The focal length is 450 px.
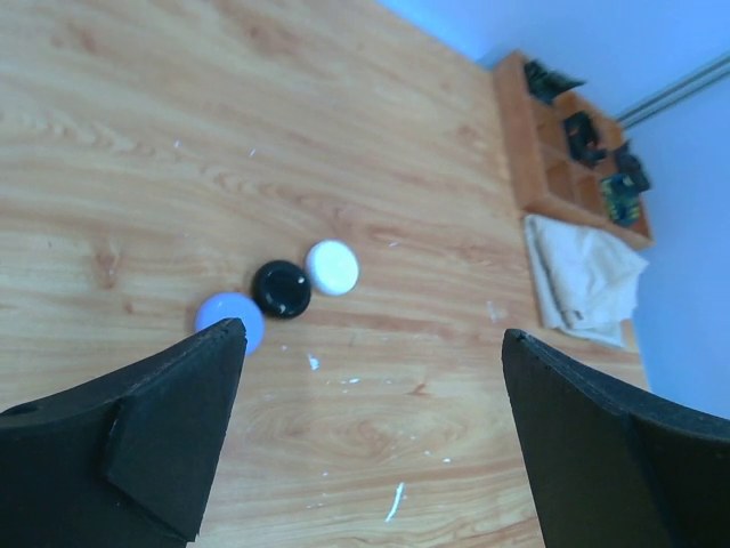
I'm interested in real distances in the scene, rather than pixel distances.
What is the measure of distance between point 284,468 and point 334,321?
0.126 m

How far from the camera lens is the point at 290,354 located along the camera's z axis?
0.359m

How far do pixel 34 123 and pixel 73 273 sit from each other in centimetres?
10.8

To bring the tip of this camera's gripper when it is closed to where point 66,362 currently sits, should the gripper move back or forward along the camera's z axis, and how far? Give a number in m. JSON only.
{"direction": "forward", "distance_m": 0.119}

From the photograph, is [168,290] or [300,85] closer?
[168,290]

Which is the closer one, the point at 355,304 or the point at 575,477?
the point at 575,477

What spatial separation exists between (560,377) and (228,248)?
30.3 cm

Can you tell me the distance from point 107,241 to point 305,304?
0.147 metres

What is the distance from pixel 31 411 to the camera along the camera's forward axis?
0.242 ft

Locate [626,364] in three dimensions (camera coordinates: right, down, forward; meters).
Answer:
(0.404, 0.137, 0.700)

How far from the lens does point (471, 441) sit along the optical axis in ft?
1.473

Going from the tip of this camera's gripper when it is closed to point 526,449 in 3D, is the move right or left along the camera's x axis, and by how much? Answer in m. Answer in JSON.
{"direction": "right", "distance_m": 0.043}

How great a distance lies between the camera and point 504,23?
66.9 cm

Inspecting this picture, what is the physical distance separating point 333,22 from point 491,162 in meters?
0.280

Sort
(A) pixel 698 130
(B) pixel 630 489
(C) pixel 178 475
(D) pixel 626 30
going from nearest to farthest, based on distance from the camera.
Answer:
1. (B) pixel 630 489
2. (C) pixel 178 475
3. (D) pixel 626 30
4. (A) pixel 698 130

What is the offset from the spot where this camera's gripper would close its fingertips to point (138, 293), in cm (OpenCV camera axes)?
(-16.0, -0.8, 15.5)

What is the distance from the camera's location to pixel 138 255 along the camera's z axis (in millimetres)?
312

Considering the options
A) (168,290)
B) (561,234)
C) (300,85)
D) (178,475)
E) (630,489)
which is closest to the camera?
(630,489)

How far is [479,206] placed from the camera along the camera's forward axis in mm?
586

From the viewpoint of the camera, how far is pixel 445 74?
634 millimetres

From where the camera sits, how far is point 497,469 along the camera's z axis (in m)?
0.459

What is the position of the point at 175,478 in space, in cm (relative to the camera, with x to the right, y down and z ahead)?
(-4.5, 4.6, 10.1)

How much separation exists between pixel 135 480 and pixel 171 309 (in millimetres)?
249

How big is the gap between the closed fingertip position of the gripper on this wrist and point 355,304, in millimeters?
264

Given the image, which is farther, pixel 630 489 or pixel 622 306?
pixel 622 306

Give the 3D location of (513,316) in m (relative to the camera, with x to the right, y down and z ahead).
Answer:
(0.177, 0.048, 0.557)

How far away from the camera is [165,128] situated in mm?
354
